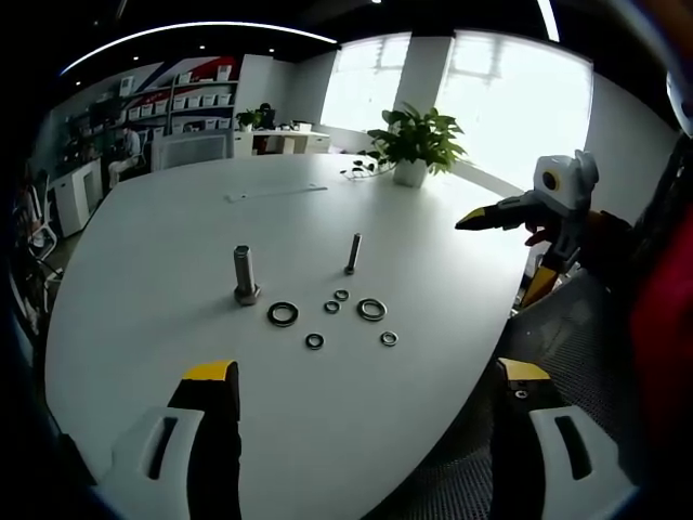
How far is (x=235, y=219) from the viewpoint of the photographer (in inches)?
15.78

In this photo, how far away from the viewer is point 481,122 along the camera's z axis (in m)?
2.077

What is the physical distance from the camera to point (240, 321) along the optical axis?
21.9cm

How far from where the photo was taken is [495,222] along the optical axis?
0.266 m

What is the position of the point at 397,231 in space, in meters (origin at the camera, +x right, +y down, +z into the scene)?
(0.085, -0.078, 0.505)

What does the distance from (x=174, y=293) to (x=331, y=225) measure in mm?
316

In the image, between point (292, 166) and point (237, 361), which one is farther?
point (292, 166)

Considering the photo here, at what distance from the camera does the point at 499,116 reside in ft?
6.209

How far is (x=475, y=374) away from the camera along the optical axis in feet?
0.729

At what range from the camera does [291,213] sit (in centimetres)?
46.8

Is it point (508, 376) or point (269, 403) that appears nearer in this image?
point (508, 376)

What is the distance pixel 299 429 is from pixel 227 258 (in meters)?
0.257

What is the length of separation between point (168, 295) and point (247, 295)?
0.113m

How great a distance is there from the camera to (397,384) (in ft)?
0.659

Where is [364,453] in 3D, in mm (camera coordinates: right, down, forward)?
(4, 149, 138)

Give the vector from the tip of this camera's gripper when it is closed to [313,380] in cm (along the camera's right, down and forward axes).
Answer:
(-4.6, 4.5, 7.1)

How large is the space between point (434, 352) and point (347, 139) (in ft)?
13.139

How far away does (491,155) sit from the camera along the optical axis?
2.158 m

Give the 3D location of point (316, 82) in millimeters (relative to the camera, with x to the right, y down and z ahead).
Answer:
(-872, -3697, 3485)

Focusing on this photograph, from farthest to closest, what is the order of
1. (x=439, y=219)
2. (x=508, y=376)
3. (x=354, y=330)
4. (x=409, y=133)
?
(x=409, y=133) > (x=439, y=219) > (x=354, y=330) > (x=508, y=376)

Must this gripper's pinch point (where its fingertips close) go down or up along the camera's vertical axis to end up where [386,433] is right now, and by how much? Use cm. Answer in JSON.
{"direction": "down", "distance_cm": 8.4}

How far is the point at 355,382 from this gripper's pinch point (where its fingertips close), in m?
0.094

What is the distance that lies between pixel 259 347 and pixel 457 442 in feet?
0.695

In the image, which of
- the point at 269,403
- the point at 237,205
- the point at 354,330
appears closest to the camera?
the point at 269,403

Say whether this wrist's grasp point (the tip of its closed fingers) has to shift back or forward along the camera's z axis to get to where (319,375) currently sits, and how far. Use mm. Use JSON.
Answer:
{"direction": "forward", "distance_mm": 78}

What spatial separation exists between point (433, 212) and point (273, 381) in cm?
66.4
